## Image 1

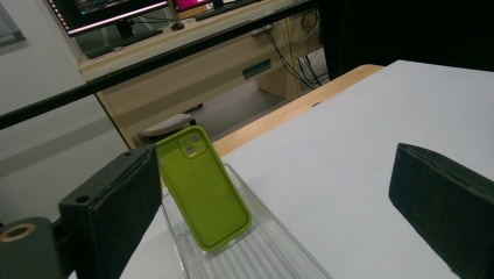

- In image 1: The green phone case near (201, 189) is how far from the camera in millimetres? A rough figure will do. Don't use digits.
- three hundred thirty millimetres
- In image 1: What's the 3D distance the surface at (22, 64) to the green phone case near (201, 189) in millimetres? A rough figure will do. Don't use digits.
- one thousand one hundred ninety millimetres
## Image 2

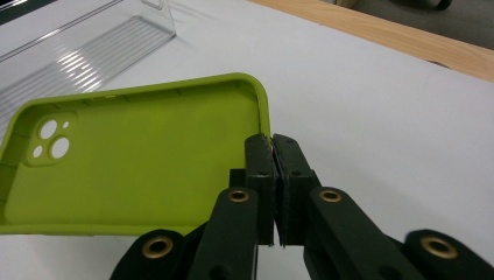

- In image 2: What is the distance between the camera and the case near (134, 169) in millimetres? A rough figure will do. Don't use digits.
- one hundred sixteen millimetres
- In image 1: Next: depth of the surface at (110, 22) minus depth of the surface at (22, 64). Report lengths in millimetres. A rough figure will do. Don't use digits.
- four hundred forty millimetres
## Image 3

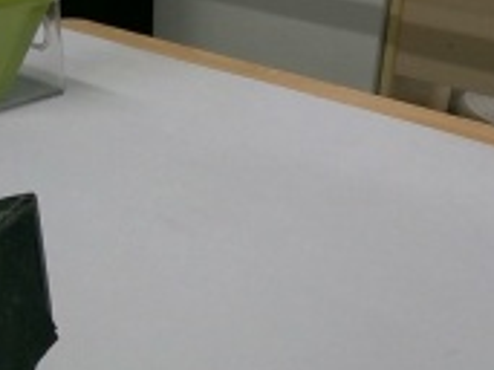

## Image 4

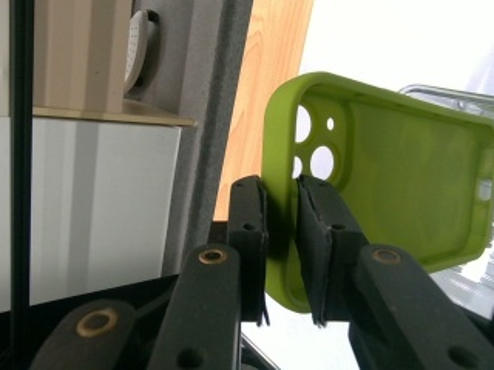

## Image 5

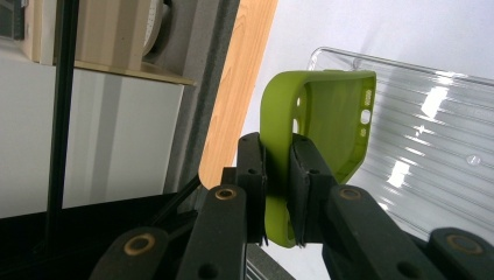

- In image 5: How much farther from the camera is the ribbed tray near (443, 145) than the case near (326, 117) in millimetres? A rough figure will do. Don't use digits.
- fifty-nine millimetres
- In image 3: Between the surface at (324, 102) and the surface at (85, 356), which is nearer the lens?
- the surface at (85, 356)
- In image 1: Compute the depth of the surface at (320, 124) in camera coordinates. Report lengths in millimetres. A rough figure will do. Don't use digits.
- four hundred ninety-eight millimetres
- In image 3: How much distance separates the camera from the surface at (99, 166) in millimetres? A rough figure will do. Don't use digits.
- three hundred seventy-nine millimetres
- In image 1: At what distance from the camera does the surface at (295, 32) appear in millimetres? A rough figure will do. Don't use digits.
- one thousand six hundred twelve millimetres
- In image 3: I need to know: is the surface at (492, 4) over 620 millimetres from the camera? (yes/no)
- yes
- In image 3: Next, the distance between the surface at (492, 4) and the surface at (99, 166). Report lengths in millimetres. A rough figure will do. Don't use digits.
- one thousand two hundred thirty millimetres
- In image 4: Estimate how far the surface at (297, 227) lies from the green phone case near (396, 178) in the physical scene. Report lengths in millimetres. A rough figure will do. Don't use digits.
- eighty-two millimetres
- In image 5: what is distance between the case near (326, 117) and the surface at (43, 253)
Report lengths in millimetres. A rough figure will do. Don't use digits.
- one thousand one hundred two millimetres
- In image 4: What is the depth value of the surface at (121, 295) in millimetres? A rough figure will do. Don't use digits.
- one thousand one hundred forty millimetres
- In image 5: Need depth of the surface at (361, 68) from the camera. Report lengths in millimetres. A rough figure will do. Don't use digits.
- two hundred fifty-four millimetres
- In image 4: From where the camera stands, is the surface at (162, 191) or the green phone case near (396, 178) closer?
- the green phone case near (396, 178)
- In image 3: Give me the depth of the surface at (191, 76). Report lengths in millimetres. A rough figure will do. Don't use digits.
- five hundred thirty-one millimetres
